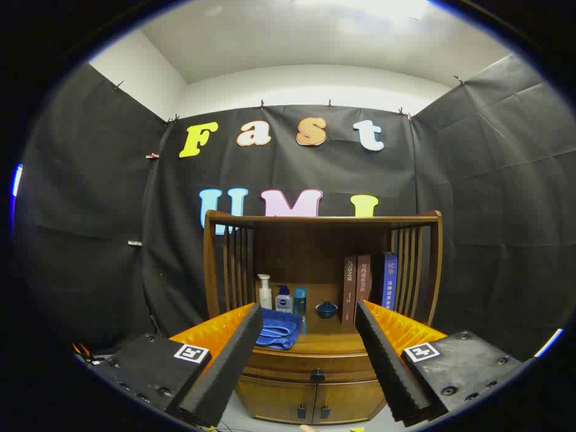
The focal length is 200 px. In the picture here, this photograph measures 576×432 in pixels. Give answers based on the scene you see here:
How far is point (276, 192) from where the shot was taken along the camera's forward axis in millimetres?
1155

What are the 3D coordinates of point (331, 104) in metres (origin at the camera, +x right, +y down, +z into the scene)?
(0.306, -0.995, 1.313)

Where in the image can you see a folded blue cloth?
[279, 330]

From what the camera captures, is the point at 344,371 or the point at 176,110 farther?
the point at 176,110

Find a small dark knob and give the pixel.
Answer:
[317,376]

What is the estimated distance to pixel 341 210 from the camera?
3.576ft

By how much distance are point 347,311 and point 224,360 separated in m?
0.593

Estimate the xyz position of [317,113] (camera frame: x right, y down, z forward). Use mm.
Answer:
(189, -854, 1282)

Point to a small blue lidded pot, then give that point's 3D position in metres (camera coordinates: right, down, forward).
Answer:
(325, 310), at (0.118, 0.358, 0.595)

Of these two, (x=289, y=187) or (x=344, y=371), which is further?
(x=289, y=187)

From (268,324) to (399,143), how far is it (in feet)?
4.637

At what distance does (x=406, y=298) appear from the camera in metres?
0.502

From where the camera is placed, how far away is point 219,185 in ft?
3.930

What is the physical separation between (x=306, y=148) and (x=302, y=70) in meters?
1.131

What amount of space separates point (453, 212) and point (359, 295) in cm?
77.5

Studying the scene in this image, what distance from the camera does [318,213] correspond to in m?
1.102

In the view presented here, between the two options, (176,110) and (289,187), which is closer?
(289,187)

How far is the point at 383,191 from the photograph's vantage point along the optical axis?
3.578 ft

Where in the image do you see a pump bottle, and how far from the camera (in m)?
(264,292), 0.626 m

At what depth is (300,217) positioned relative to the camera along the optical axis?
43.0 centimetres

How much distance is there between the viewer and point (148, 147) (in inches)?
45.96
